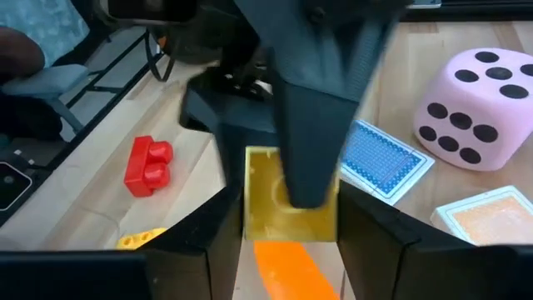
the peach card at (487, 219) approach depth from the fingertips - 7.4 centimeters
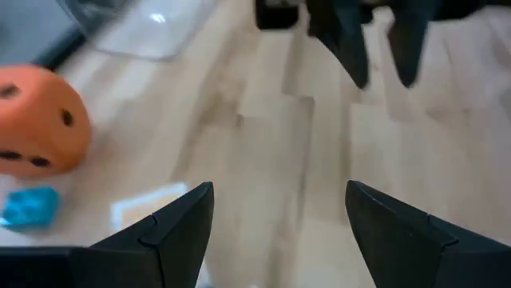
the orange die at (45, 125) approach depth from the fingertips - 12.4 centimeters
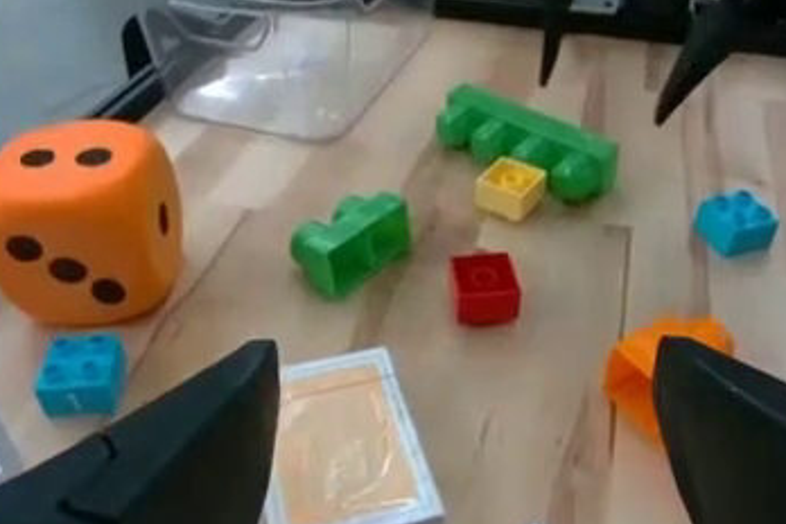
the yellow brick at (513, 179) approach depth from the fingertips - 33.3 centimeters
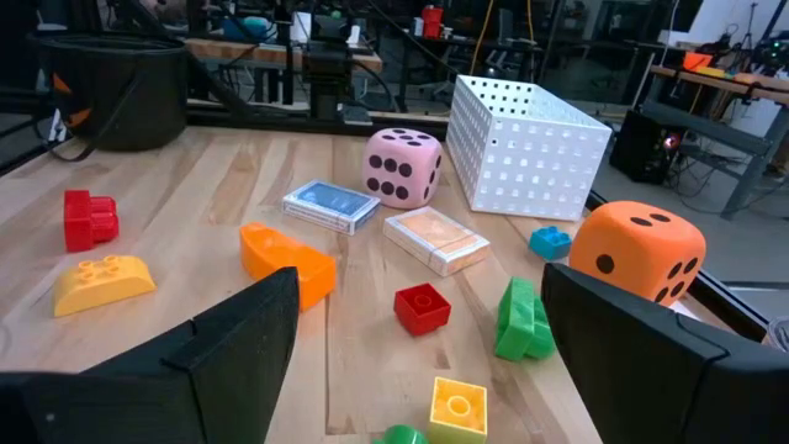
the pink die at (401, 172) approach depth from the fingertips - 35.7 centimeters
